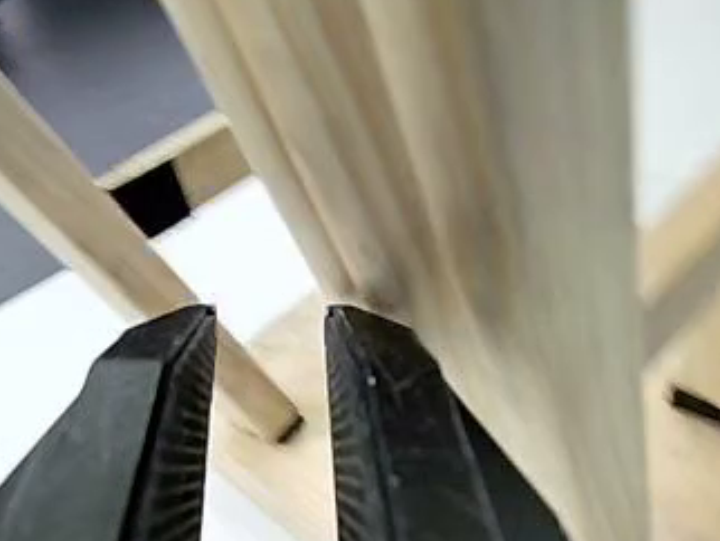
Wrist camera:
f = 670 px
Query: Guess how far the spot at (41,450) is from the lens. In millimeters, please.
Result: around 62 mm
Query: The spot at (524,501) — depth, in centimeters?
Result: around 6.5 cm
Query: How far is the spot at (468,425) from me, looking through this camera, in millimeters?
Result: around 68 mm
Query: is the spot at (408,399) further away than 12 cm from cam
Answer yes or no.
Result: no
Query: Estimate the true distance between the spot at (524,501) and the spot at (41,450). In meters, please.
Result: around 0.046 m
